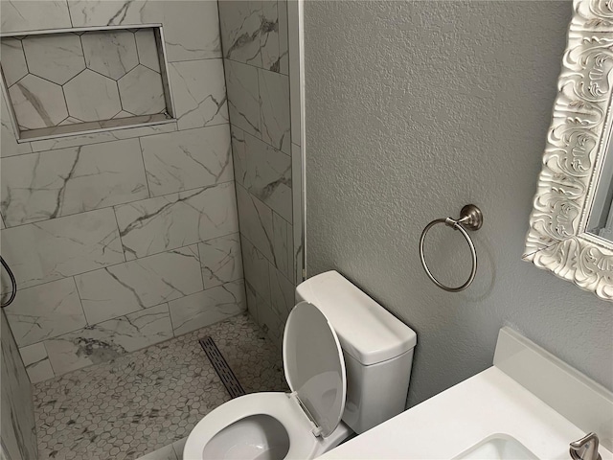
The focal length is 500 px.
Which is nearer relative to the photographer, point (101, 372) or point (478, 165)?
point (478, 165)

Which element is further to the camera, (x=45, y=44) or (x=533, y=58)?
(x=45, y=44)

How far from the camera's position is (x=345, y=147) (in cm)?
142

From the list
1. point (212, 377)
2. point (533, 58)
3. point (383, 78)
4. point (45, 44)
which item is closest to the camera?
point (533, 58)

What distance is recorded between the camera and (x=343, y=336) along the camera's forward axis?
1.33 m

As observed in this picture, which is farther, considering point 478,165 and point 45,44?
point 45,44

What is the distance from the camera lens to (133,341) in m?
2.47

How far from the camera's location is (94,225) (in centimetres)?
215

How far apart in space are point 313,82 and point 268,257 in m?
0.94

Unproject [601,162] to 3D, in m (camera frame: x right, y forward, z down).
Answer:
(0.45, 0.77, -0.10)

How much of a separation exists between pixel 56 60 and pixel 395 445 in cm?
187

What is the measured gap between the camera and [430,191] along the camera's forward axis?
1.15m

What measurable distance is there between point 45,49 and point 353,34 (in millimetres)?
1322

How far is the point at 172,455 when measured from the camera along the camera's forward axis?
1.97 metres

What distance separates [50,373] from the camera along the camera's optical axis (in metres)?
2.32

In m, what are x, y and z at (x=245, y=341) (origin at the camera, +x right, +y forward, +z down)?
(-0.31, 2.55, 0.56)

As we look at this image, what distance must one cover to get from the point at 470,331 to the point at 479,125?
472 mm

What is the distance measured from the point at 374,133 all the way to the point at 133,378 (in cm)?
171

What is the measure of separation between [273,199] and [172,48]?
0.72 m

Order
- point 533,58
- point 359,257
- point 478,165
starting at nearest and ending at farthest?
1. point 533,58
2. point 478,165
3. point 359,257

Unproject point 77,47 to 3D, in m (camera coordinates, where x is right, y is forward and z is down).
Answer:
(-0.90, 1.98, -0.72)

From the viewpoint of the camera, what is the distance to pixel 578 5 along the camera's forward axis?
2.39ft

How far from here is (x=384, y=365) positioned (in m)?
1.29
